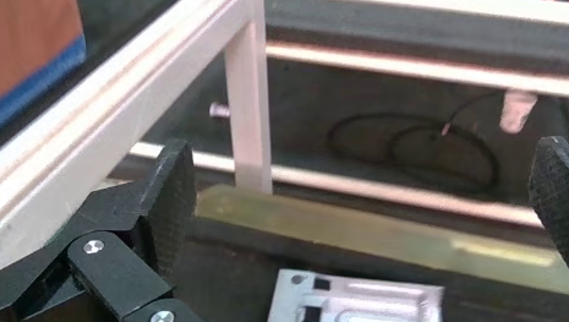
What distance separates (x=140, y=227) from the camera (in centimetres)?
12.3

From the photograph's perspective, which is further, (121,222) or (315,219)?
(315,219)

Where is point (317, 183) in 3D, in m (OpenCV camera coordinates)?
(0.067, 0.042, 1.040)

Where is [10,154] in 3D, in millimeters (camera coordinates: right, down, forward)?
(-106, -3, 218)

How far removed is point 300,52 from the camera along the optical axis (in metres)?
0.860

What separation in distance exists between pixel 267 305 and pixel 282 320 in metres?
0.018

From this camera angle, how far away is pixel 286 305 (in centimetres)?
38.1

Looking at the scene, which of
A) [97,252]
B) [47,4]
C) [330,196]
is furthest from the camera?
[330,196]

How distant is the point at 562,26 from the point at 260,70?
23.64 inches

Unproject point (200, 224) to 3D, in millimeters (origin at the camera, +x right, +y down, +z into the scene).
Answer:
(-67, 51, 444)

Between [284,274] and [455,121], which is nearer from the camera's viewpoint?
[284,274]

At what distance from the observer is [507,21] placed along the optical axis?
835 millimetres

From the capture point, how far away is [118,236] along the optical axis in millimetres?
118

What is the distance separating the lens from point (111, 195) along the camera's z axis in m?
0.131

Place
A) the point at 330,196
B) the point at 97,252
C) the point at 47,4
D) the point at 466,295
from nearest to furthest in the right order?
1. the point at 97,252
2. the point at 47,4
3. the point at 466,295
4. the point at 330,196

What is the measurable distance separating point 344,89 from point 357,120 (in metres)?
0.149

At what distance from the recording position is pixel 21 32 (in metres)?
0.204

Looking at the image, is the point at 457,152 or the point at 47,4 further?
the point at 457,152

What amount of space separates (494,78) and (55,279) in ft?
2.572

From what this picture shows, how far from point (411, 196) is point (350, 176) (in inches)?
6.21

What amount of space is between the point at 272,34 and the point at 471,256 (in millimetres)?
551

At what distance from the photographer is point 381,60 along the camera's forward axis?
2.716 feet

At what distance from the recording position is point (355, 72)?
4.850ft
